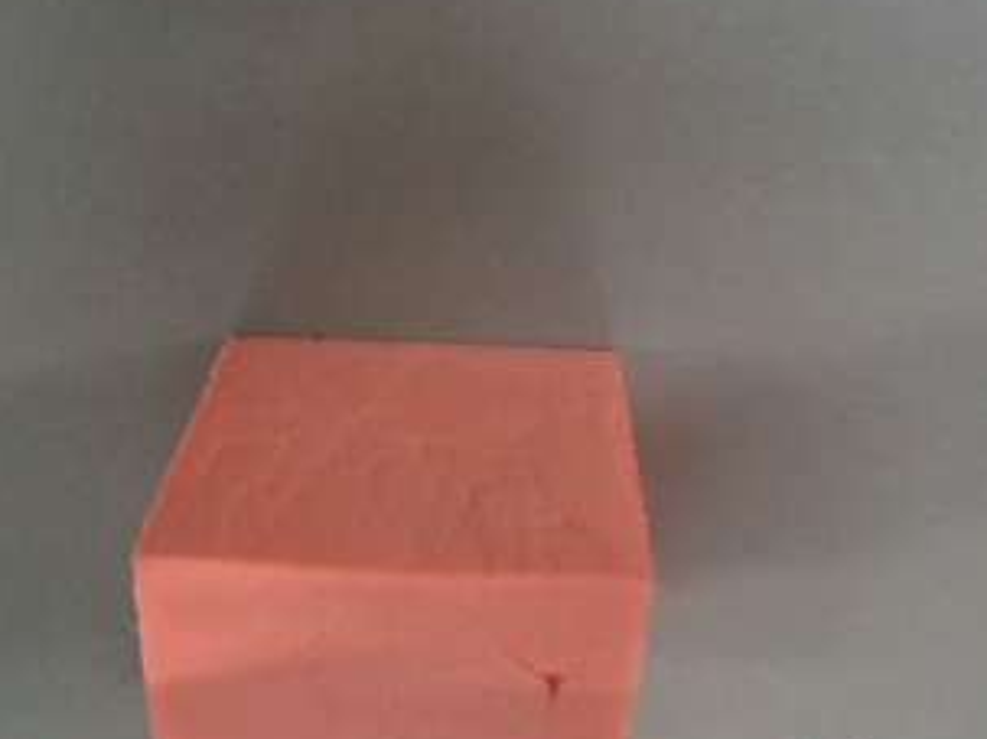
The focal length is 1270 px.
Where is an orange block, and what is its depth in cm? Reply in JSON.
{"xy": [395, 561], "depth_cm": 15.3}
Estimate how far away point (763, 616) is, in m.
0.23
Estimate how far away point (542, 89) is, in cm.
18.6
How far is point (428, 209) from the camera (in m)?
0.19
